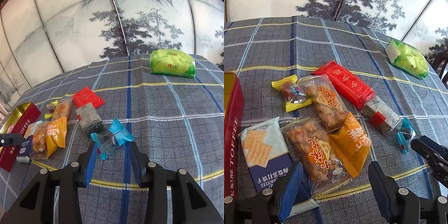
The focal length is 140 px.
Query: For this image, determine the depth of the twist-snack bag @ <317, 153>.
Result: Roughly 6.2 in.
Query: What depth would a depth sensor at the camera report for point <437, 138>?
Result: Roughly 11.0 in.
Query: what is distance of point <353, 165> to the camera
Result: Roughly 6.9 in.
Query: Depth comparison between point <425, 186> and point <353, 9>: which is farther?
Result: Point <353, 9>.
Query: If I'm looking through this camera, how far away is point <300, 148>?
Result: Roughly 6.1 in.
Query: Roughly how far is point <300, 148> from the twist-snack bag @ <317, 153> in the actual scene?
Result: Roughly 0.8 in.
